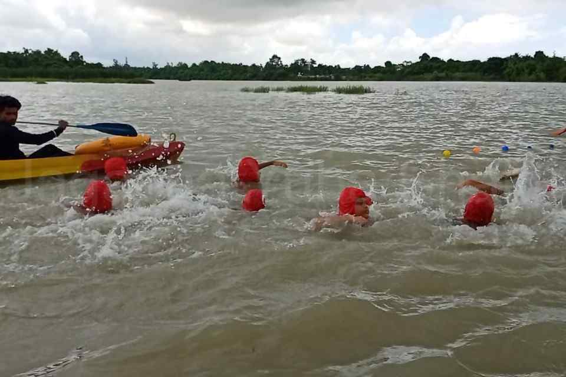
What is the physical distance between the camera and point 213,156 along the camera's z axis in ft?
34.3

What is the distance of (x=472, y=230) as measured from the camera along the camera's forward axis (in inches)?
212

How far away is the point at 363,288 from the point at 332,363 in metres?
1.20

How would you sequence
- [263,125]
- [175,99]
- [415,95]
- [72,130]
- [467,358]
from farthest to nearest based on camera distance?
[415,95], [175,99], [263,125], [72,130], [467,358]

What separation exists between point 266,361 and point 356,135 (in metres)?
11.6

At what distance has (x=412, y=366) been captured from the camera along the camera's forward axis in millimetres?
2793

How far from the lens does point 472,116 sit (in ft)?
62.8

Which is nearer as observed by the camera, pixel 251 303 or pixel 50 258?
pixel 251 303

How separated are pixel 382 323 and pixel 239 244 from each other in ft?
7.03

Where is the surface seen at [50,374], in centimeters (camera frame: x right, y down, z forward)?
(-140, 113, 267)

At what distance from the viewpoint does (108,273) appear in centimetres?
420

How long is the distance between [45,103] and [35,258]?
22903 millimetres

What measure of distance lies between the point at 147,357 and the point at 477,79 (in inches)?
3351

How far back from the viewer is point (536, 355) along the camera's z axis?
2.94 metres

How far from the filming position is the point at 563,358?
2.91 m

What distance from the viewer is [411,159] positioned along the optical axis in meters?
10.1

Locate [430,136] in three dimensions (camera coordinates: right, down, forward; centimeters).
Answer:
(450, -158, 1347)

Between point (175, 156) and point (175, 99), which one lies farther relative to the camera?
point (175, 99)

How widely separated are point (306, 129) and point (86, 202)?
10338mm

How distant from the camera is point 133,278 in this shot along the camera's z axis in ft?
13.5

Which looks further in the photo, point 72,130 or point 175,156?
point 72,130

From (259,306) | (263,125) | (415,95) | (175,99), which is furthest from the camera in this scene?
(415,95)

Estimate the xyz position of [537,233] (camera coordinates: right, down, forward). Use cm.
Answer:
(311, 55, 538)
